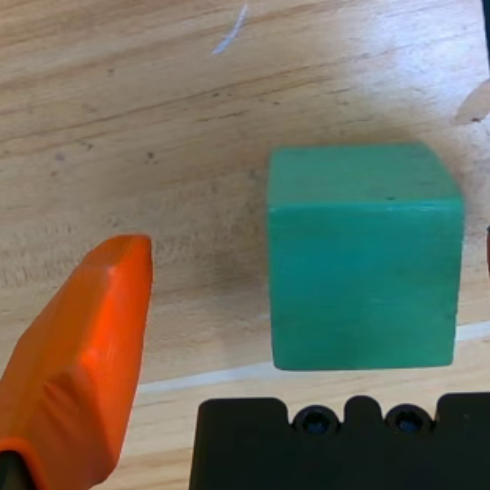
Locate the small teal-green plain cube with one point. (366, 254)
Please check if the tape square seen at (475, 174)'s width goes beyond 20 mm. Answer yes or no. tape square not found
